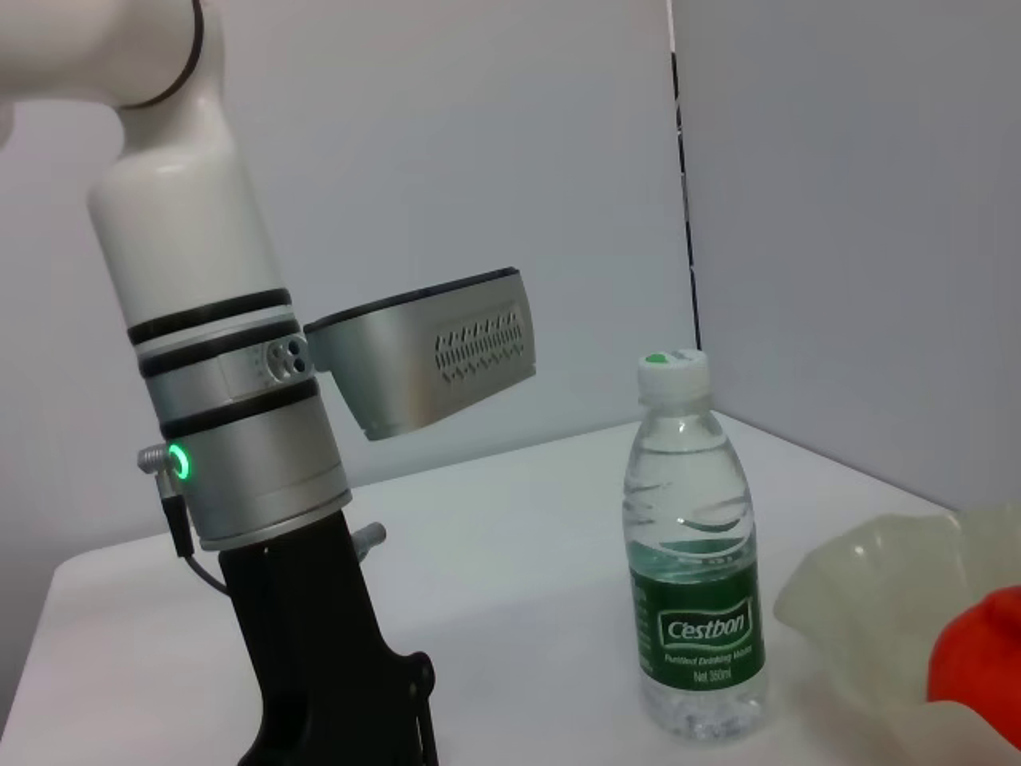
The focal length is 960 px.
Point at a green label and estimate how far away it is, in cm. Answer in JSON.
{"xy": [699, 629], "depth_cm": 43.4}
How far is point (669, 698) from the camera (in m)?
0.452
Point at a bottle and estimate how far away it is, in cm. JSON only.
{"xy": [689, 522], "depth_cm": 42.8}
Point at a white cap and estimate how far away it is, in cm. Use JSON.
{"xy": [675, 375], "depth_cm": 41.8}
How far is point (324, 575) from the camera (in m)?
0.340
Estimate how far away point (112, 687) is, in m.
0.581
